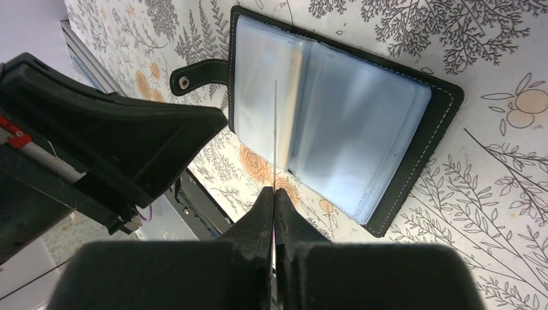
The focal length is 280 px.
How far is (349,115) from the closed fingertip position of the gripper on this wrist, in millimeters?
60

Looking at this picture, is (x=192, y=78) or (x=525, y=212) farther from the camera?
(x=192, y=78)

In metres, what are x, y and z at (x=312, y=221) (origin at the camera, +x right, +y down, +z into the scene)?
(0.030, 0.052, 0.233)

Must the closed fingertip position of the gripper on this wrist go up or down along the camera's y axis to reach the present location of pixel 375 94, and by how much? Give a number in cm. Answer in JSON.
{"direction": "up", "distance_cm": 5.1}

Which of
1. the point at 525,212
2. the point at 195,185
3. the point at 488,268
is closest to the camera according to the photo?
the point at 525,212

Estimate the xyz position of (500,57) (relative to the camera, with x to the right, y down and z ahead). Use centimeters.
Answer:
(8.9, -4.0, 10.9)

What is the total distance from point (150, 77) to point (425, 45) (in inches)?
12.31

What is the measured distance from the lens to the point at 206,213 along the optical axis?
15.12 inches

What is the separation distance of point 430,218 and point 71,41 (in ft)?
2.11

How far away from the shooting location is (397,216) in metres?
0.17

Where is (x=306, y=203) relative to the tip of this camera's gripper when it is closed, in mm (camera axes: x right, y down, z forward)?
(25, 19, 79)

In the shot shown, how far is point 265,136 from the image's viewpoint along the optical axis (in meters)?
0.21

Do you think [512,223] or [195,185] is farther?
[195,185]

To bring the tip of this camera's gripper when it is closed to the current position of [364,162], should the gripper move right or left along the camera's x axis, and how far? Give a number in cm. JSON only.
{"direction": "right", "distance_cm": 5.2}

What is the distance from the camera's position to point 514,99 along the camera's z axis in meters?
0.11

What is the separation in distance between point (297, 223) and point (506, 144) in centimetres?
10.0

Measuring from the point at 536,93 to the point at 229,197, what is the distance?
0.887ft

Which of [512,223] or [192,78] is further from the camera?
[192,78]

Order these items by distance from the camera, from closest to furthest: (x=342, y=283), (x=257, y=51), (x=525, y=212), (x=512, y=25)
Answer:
1. (x=342, y=283)
2. (x=512, y=25)
3. (x=525, y=212)
4. (x=257, y=51)

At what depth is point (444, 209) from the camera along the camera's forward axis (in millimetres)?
150

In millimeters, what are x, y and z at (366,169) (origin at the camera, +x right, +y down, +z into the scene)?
(52, 7, 162)

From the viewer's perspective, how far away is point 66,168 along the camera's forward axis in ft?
0.46

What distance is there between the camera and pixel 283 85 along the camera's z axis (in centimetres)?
18.2

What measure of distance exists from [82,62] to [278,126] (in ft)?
1.69

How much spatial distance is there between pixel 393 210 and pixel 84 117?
0.18 metres

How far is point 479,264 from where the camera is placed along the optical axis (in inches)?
5.83

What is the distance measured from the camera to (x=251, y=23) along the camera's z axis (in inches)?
7.08
